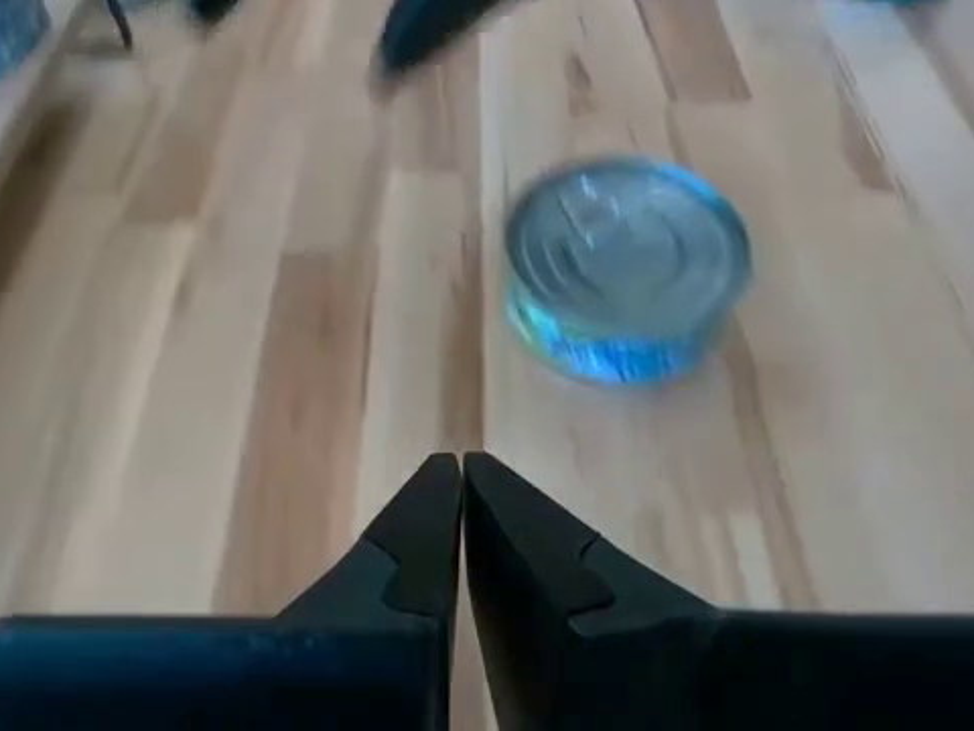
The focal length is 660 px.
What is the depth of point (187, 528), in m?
0.23
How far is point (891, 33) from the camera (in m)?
0.34
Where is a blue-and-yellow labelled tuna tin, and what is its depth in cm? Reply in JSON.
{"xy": [625, 232], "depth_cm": 24.0}
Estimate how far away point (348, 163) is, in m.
0.32
